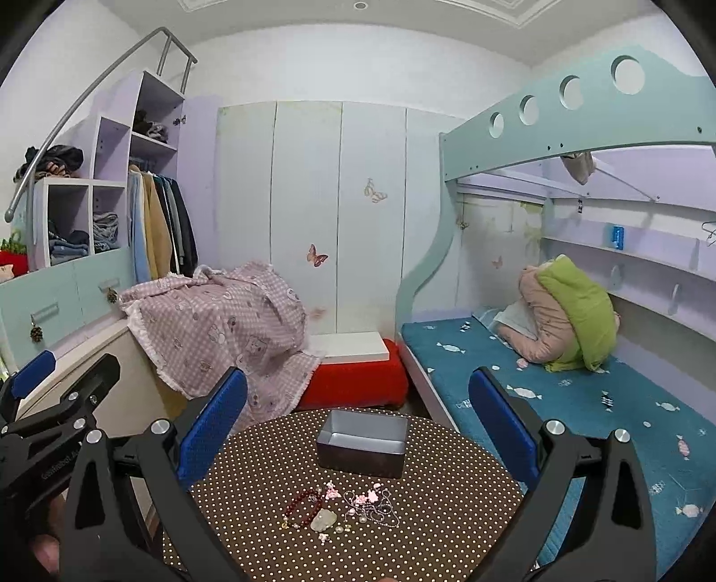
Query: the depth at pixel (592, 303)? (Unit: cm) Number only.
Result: 101
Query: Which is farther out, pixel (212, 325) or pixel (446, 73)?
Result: pixel (446, 73)
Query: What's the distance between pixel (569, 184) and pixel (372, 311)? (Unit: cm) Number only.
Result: 166
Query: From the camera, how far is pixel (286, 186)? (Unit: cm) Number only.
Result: 149
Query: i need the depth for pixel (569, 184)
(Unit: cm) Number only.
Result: 138
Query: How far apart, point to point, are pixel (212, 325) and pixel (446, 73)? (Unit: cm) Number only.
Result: 206
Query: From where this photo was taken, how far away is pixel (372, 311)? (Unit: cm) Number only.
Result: 175
